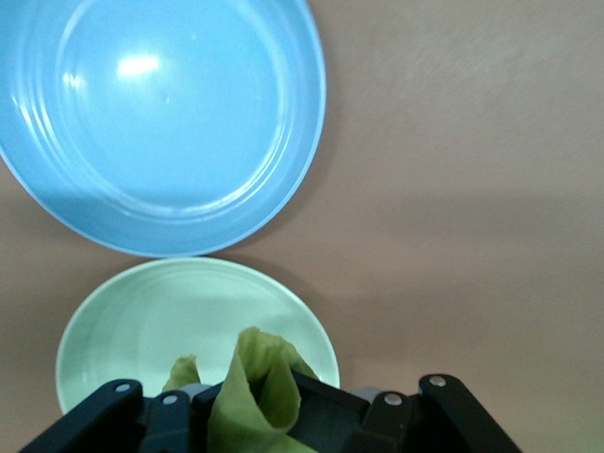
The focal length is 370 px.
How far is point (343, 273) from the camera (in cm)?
26.6
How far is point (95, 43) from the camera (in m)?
0.22
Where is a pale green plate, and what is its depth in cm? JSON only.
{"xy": [162, 310], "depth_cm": 26.9}
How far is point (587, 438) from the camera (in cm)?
30.8
